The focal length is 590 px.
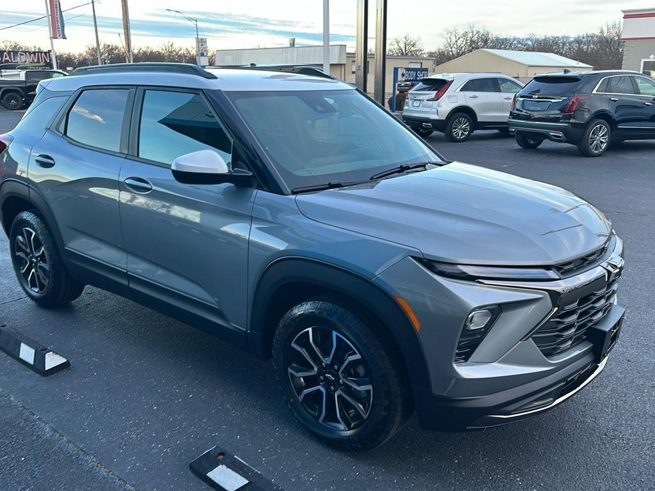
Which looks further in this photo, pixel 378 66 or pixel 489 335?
pixel 378 66

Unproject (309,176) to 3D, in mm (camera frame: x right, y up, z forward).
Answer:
(-92, 359, 3076)

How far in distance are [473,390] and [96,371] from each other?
2.44 meters

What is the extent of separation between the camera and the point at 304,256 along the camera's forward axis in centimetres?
269

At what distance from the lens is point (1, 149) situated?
15.5 feet

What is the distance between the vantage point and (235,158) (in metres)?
3.09

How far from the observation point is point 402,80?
2834 centimetres

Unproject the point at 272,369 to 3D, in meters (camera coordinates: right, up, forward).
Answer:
(-0.35, -0.79, 3.72)

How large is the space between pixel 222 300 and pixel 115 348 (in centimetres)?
128

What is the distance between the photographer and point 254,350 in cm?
313

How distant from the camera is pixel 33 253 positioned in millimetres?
4582

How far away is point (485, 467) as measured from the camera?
9.04ft

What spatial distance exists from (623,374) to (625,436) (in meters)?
0.71

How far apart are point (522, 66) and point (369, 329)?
5697 centimetres

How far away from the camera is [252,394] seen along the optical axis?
343 centimetres

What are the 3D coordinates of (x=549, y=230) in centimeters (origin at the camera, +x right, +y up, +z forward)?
(98, 7, 260)

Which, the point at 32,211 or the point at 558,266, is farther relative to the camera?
the point at 32,211

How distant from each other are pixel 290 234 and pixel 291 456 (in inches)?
42.3

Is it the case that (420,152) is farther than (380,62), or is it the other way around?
(380,62)

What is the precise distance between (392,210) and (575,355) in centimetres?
101

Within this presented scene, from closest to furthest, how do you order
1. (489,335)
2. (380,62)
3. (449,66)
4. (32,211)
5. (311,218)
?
1. (489,335)
2. (311,218)
3. (32,211)
4. (380,62)
5. (449,66)

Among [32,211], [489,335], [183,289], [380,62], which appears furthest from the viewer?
[380,62]

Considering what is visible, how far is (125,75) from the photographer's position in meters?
3.91
